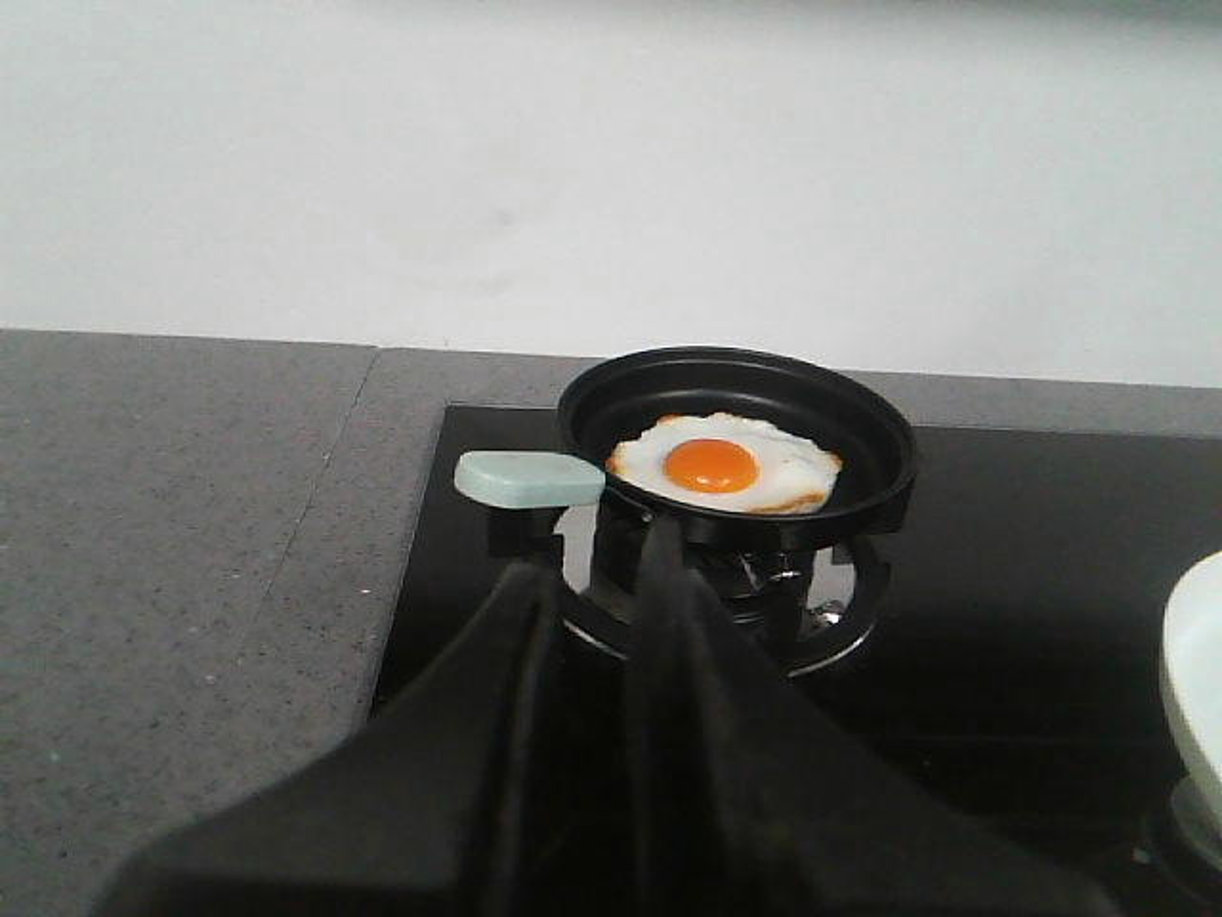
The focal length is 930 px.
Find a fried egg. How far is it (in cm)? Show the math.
Pixel: (732, 463)
Edges: (626, 441), (833, 485)
Apparent span = sqrt((833 - 626)^2 + (485 - 441)^2) = 212 px
Physical span ≈ 9.8 cm
Depth = focal length * physical span / apparent span = 930 * 9.8 / 212 = 43.0 cm
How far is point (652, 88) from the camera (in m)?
0.62
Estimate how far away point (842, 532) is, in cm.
37.7
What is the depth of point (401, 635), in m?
0.41
